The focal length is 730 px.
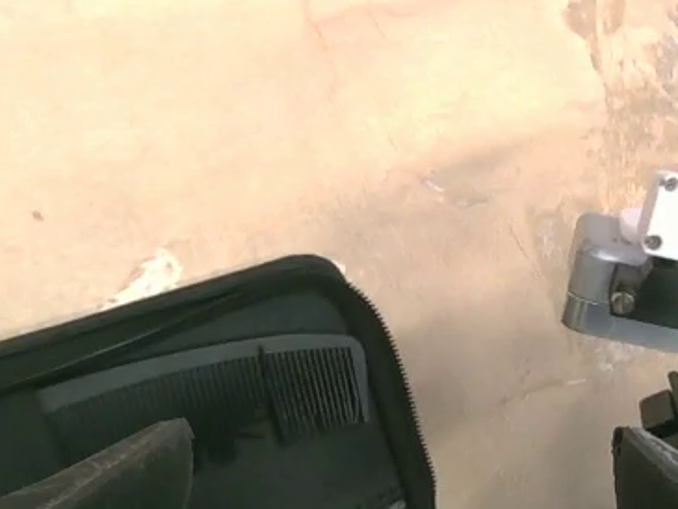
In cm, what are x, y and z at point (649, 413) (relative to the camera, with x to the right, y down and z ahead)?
(9.2, 4.7, 20.3)

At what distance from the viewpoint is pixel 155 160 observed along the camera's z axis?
248 millimetres

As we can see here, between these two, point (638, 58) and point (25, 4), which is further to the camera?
point (638, 58)

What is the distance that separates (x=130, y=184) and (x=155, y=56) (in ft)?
0.154

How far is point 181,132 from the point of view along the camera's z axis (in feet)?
0.833

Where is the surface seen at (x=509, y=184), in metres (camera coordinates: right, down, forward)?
(0.072, -0.029, 0.302)

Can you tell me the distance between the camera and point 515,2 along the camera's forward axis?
0.332 metres

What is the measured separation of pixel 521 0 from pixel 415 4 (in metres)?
0.058

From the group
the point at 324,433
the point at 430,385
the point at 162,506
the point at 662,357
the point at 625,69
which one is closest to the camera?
the point at 162,506

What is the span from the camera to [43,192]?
0.232m

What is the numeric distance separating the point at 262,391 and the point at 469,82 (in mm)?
161

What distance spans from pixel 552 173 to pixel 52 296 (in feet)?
0.667

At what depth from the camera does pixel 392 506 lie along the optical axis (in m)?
0.236

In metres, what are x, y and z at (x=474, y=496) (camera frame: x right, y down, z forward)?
(0.049, 0.089, 0.255)

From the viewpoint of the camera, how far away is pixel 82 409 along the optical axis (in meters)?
0.206

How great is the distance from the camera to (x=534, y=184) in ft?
1.008

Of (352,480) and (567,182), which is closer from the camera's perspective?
(352,480)

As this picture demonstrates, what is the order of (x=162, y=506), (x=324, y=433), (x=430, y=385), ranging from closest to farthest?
(x=162, y=506) → (x=324, y=433) → (x=430, y=385)

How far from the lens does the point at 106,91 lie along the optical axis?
248mm

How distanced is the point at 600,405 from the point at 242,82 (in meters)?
0.189

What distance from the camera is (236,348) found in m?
0.224

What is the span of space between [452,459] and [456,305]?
0.059 metres

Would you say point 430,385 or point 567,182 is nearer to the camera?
point 430,385
